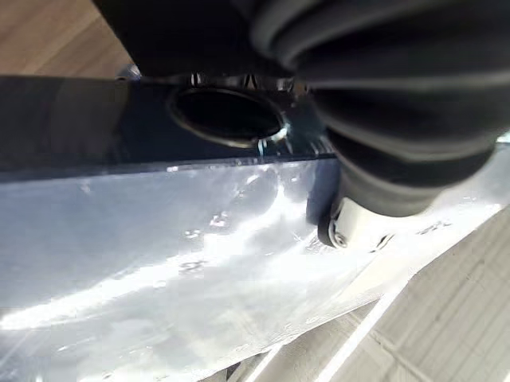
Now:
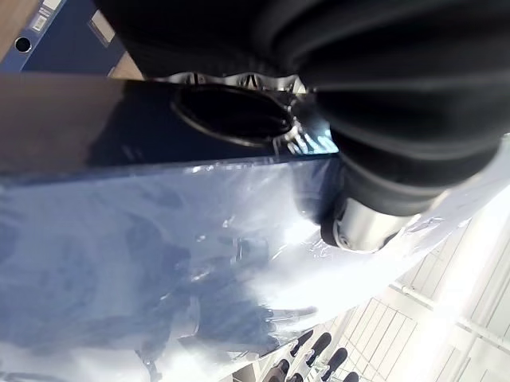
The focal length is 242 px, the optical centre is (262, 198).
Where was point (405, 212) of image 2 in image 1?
on the gripper
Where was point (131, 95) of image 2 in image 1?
on the gripper
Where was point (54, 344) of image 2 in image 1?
out of view
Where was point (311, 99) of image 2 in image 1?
on the gripper
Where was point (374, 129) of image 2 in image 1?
on the gripper
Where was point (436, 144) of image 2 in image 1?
on the gripper
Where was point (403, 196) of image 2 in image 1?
on the gripper
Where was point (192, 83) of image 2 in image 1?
on the gripper
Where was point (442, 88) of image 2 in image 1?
on the gripper
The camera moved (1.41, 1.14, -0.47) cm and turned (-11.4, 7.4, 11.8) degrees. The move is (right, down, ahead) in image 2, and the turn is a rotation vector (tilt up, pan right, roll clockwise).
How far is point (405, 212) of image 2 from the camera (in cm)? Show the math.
In image 1: it moves with the camera, so can't triangulate
Depth by eye ≈ 6.8 cm
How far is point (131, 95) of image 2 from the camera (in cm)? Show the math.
In image 1: it moves with the camera, so can't triangulate
Depth by eye ≈ 6.4 cm
